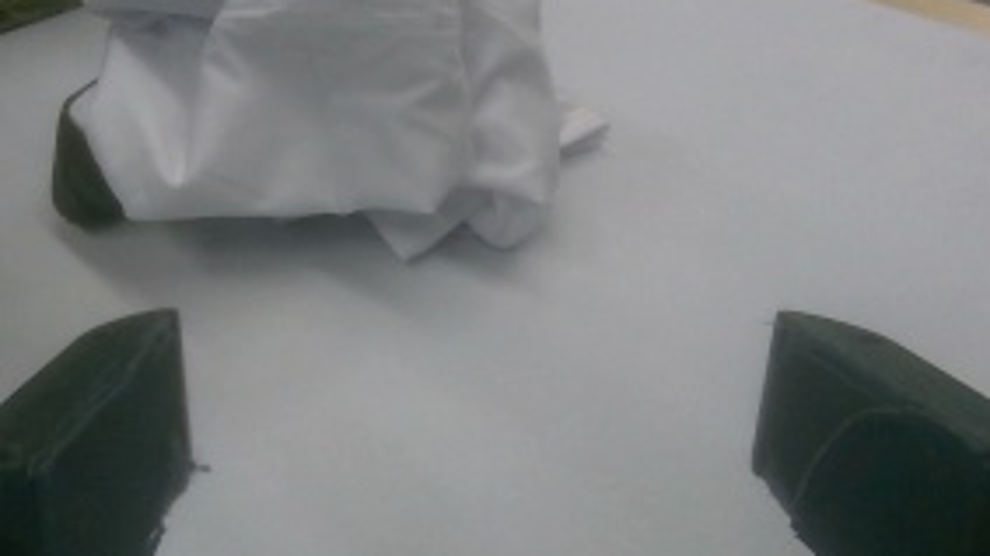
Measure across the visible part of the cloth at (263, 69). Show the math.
True size ~ 13.8 cm
Opposite edges: (99, 69), (547, 69)
Apparent size = 547 - 99 = 448 px
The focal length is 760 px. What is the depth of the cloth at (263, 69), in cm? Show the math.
Depth = focal length * true size / apparent size = 760 * 13.8 / 448 = 23.4 cm
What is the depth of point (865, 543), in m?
0.07
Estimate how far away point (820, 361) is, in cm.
7.4
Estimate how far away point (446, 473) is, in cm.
19.4
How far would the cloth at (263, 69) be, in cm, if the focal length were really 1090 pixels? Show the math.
Depth = focal length * true size / apparent size = 1090 * 13.8 / 448 = 33.6 cm
